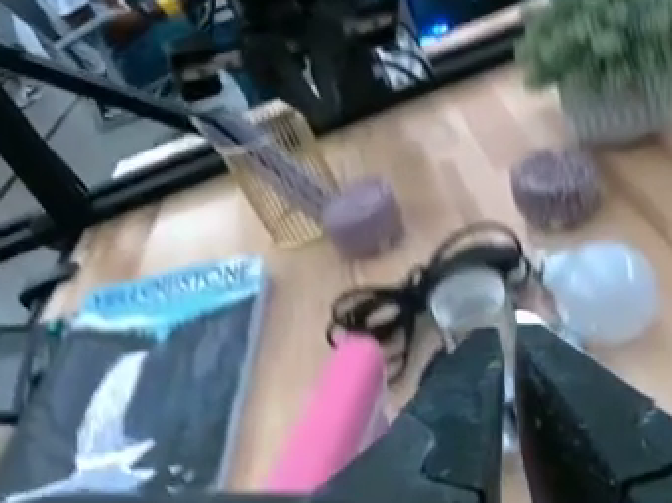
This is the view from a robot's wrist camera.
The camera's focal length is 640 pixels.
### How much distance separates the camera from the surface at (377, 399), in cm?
29.9 cm

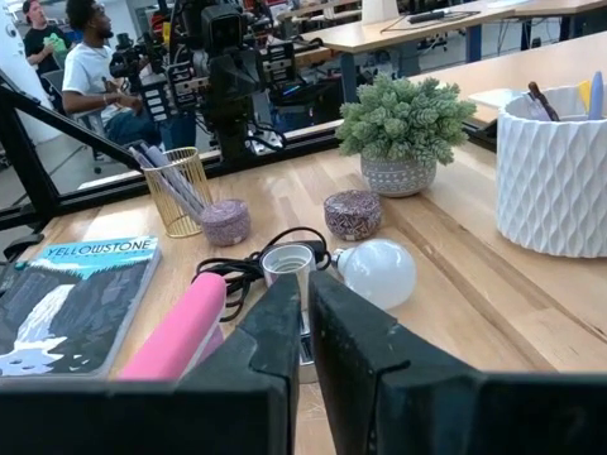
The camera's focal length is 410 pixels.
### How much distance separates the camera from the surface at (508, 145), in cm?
35.5 cm

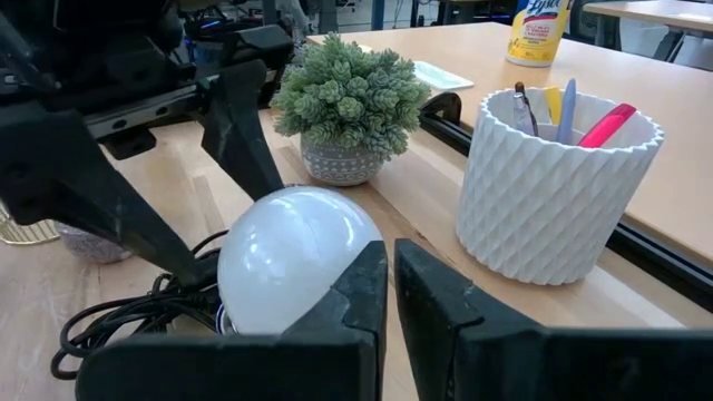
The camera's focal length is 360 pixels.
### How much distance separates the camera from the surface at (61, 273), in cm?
27.6 cm

